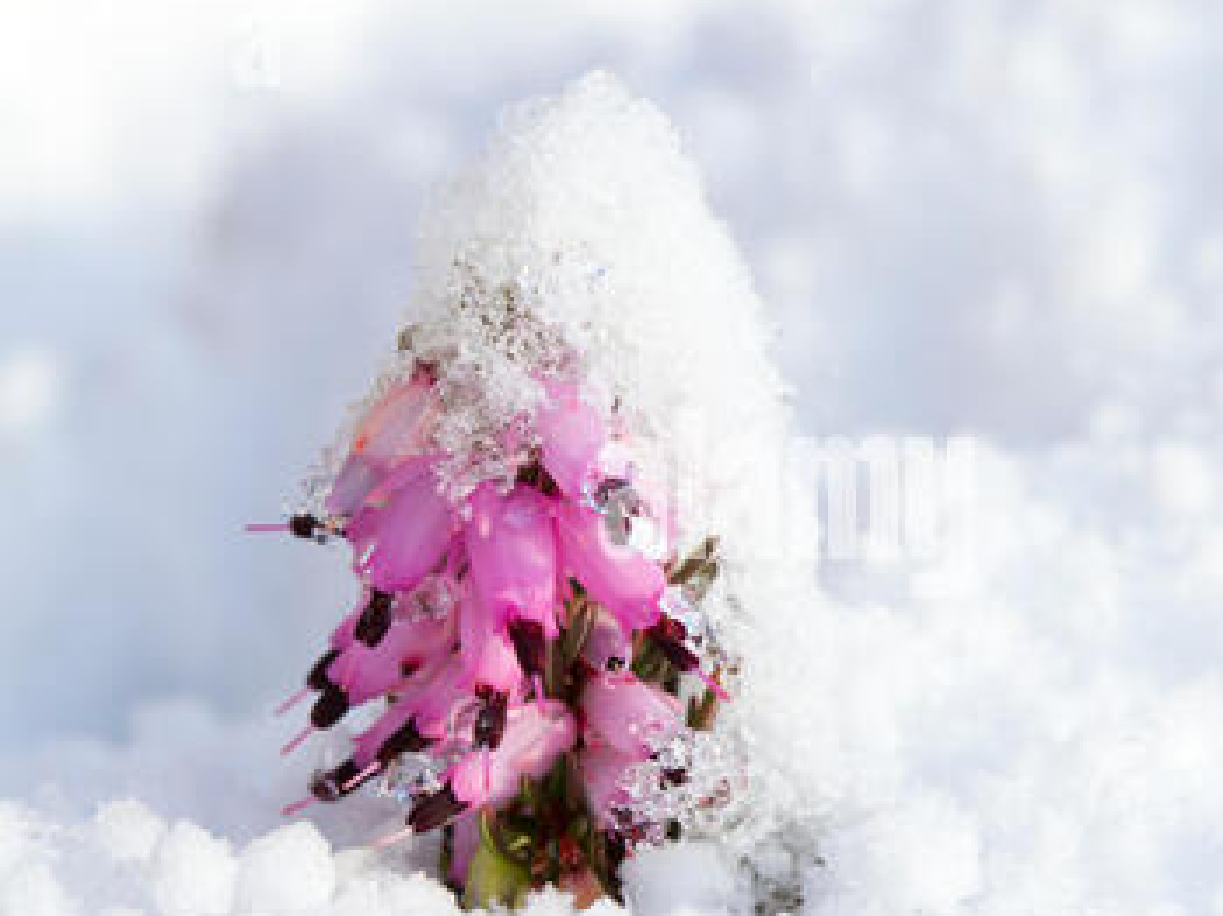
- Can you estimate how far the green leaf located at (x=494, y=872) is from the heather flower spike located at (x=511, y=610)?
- Approximately 12 millimetres.
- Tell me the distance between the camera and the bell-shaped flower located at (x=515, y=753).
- I'd estimate 107 millimetres.
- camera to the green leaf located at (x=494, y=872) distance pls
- The green leaf located at (x=494, y=872) sits about 108 millimetres away.
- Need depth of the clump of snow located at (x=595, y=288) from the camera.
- Its depth is about 103 millimetres.
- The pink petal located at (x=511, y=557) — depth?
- It's 101 millimetres away.
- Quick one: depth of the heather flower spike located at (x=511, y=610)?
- The depth is 101 millimetres.
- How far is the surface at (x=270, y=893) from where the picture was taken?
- About 104 millimetres.
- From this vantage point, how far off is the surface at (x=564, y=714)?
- About 108 millimetres.
